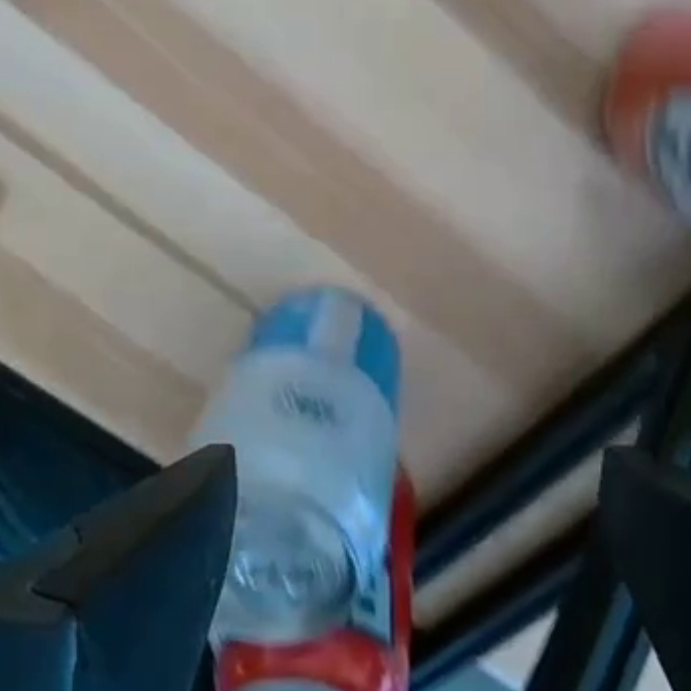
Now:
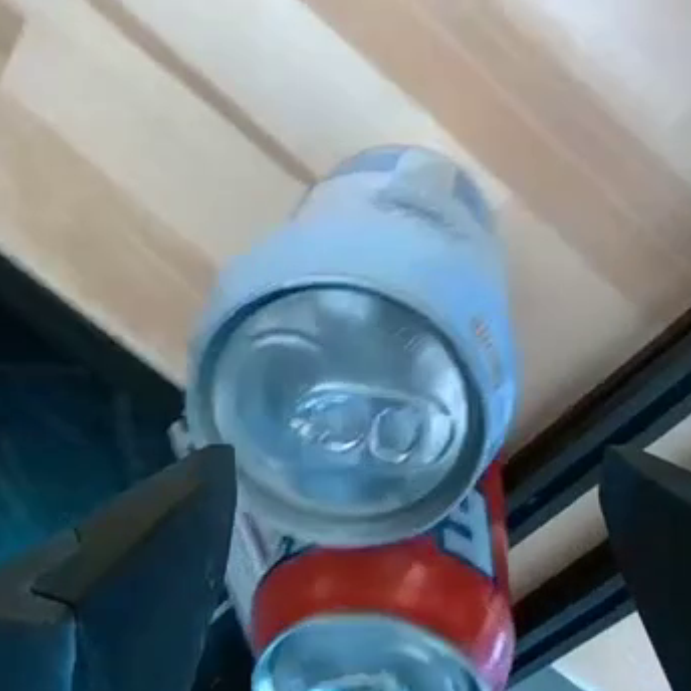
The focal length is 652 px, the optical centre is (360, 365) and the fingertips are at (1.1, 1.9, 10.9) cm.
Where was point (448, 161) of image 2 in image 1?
[356, 300]
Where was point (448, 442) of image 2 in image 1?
[336, 574]
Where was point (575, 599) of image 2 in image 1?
[490, 615]
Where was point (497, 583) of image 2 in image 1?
[396, 639]
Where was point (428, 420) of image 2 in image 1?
[318, 561]
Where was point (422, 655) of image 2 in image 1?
out of view
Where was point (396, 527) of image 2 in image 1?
[304, 626]
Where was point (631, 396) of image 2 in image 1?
[514, 471]
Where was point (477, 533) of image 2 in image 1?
[379, 606]
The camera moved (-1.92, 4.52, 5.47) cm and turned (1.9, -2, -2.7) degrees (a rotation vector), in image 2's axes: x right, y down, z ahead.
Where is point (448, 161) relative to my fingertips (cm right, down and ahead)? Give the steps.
Match in image 1: (356, 300)
Lens distortion: small
With the camera's turn undone = (356, 300) rotated by (-1.9, 2, 2.7) degrees = (381, 322)
Disparity in y = 322 - 161 = 161 px
Pixels from centre = 322 - 365 = -43 px
Depth = (focal length * move down - pixels from centre * move ahead) / disparity = (652 * 4.52 - (-43) * 5.47) / 161 = (2947.04 - (-235.21)) / 161 = 3182.25 / 161 = 19.8 cm
Right of the camera = (x - centre x) * depth / focal length = (448 - 360) * 19.8 / 652 = 2.7 cm
Down from the camera = (y - centre y) * depth / focal length = (161 - 365) * 19.8 / 652 = -6.2 cm
From the fingertips = (right, down, depth) - fingertips = (2.7, -6.2, 19.8) - (1.1, 1.9, 10.9) = (1.6, -8.1, 8.9) cm
Between the fingers? no
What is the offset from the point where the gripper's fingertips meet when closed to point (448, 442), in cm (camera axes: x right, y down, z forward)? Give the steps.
Match in image 1: (336, 574)
Lens distortion: small
With the camera's turn undone = (336, 574) rotated by (-1.9, 2, 2.7) degrees = (348, 597)
Disparity in y = 597 - 442 = 155 px
Pixels from centre = 597 - 365 = 232 px
Depth = (focal length * move down - pixels from centre * move ahead) / disparity = (652 * 4.52 - 232 * 5.47) / 155 = (2947.04 - 1269.04) / 155 = 1678 / 155 = 10.8 cm
Right of the camera = (x - centre x) * depth / focal length = (448 - 360) * 10.8 / 652 = 1.5 cm
Down from the camera = (y - centre y) * depth / focal length = (442 - 365) * 10.8 / 652 = 1.3 cm
From the fingertips = (right, down, depth) - fingertips = (1.5, 1.3, 10.8) - (1.1, 1.9, 10.9) = (0.4, -0.6, -0.1) cm
Between the fingers? yes
